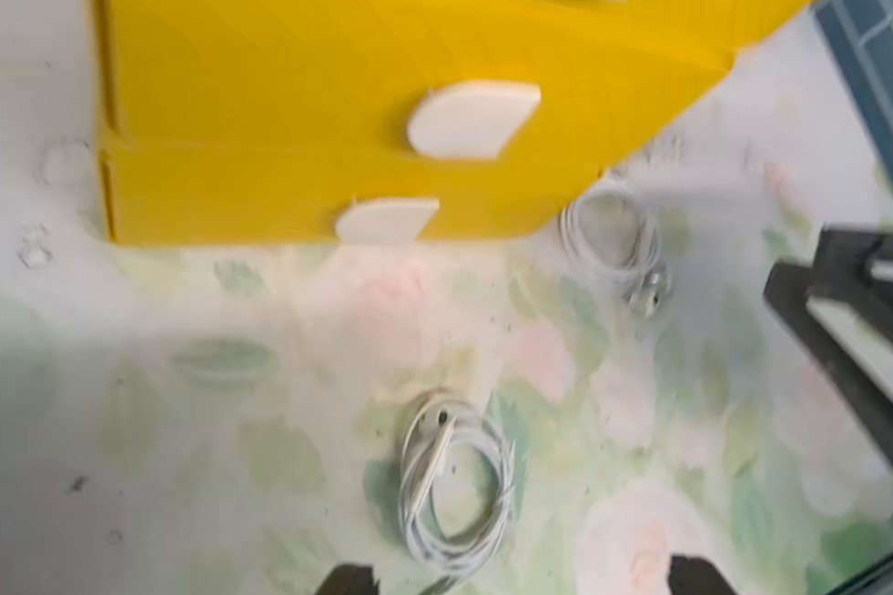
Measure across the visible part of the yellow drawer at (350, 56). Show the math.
Actual size ≈ 17.8 cm
Edges: (101, 41), (718, 79)
Apparent size = √((718 - 101)² + (79 - 41)²) = 618 px
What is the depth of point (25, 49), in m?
0.24
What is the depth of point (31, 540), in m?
0.19
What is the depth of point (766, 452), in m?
0.35
